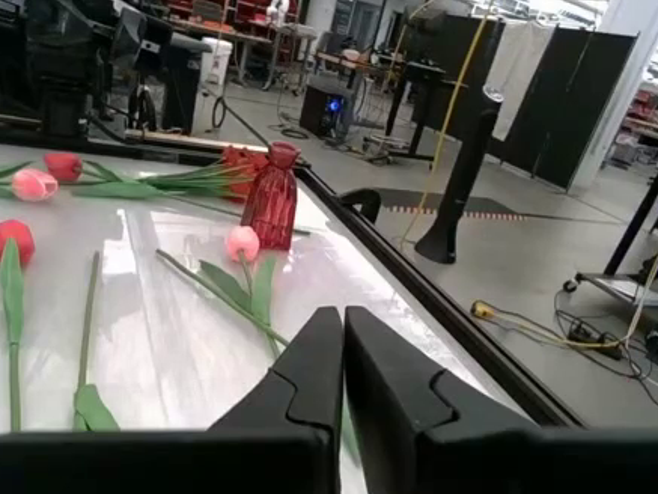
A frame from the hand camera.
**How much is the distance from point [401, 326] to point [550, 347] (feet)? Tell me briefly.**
roughly 7.0 ft

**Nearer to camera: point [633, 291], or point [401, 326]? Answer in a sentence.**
Point [401, 326] sits closer.

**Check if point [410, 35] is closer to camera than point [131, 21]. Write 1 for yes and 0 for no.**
0

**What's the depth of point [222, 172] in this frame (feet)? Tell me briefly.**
Depth: 2.0 ft.

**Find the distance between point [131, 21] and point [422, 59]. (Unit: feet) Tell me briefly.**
Roughly 14.9 ft in a straight line.

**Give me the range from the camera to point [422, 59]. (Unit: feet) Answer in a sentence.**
That's 15.3 ft.

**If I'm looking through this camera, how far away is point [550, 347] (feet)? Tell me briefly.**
7.6 ft from the camera.

